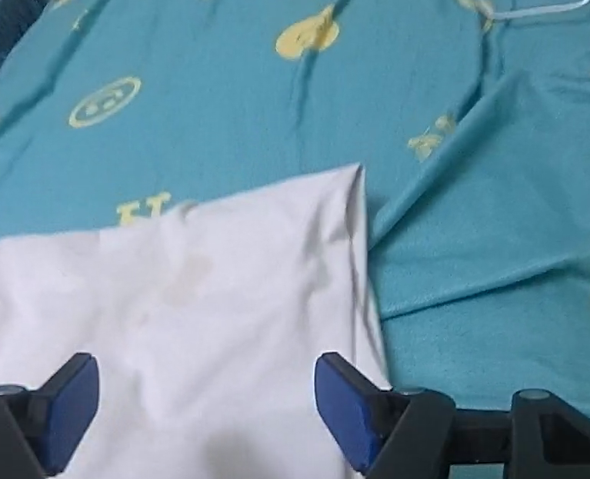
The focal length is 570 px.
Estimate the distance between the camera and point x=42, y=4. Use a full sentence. The estimated depth of point x=42, y=4 from the camera is 47.0 in.
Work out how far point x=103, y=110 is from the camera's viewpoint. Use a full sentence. The z-distance from the camera to point x=103, y=110 is 19.8 in.
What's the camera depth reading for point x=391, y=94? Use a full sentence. The picture puts point x=391, y=94 at a depth of 15.7 in.
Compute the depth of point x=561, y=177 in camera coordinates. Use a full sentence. The distance between the lens and point x=561, y=177 is 12.8 in.
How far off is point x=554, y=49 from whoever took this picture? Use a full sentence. The range from the camera to point x=554, y=49 is 15.7 in.
